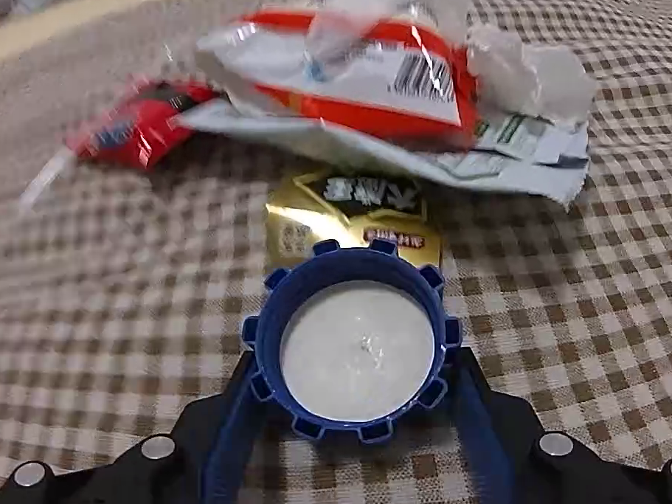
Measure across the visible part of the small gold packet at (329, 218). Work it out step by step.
True span ≈ 5.6 cm
Opposite edges: (266, 220), (427, 216)
Apparent span = sqrt((427 - 266)^2 + (220 - 216)^2) = 161 px
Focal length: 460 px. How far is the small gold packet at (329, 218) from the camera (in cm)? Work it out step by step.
Distance from the camera = focal length * true span / apparent span = 460 * 5.6 / 161 = 16.0 cm
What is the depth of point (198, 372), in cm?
13.0
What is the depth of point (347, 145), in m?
0.156
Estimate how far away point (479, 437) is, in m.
0.086
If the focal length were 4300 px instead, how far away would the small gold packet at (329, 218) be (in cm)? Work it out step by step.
Distance from the camera = focal length * true span / apparent span = 4300 * 5.6 / 161 = 149.6 cm
